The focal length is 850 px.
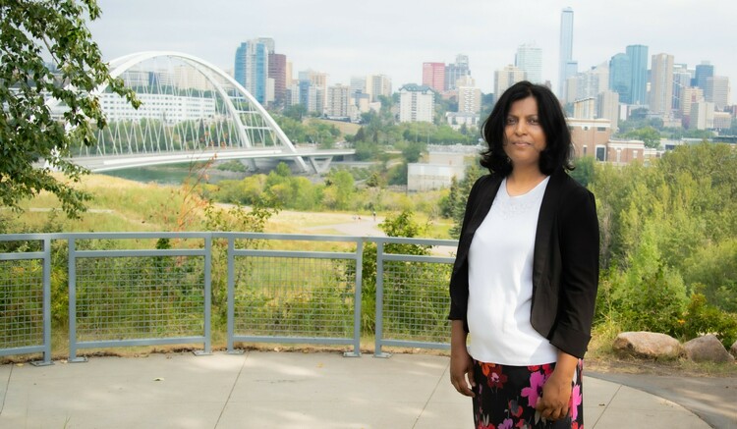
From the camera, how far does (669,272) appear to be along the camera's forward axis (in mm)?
28734

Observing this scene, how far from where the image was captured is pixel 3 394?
498cm

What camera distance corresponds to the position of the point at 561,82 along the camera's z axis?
64.0m

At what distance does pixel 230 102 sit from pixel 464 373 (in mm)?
42311

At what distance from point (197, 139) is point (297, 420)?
129 feet

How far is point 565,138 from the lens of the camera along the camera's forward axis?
2.28 meters

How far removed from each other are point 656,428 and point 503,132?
2.86m

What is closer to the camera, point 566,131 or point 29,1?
point 566,131

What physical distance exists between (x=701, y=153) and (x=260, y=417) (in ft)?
159

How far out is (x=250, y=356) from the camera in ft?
19.6

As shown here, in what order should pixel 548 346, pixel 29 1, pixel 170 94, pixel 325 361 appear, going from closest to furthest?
pixel 548 346, pixel 29 1, pixel 325 361, pixel 170 94

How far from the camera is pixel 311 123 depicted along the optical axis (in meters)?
52.8

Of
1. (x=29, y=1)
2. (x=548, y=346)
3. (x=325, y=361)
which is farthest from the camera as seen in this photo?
(x=325, y=361)

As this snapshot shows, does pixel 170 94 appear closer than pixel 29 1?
No

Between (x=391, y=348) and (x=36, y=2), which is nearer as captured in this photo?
(x=36, y=2)

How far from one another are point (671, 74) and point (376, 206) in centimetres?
3194

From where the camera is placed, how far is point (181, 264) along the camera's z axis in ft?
20.2

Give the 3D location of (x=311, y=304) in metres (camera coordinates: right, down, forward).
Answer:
(-0.41, 0.65, 6.14)

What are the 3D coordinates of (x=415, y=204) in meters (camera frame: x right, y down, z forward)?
(2.34, -0.49, 42.75)

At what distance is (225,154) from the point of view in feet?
122

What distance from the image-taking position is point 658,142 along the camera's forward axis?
51.3m

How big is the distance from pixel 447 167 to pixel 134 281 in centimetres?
4311

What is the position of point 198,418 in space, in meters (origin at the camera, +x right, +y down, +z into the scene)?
(-0.90, 1.08, 4.53)
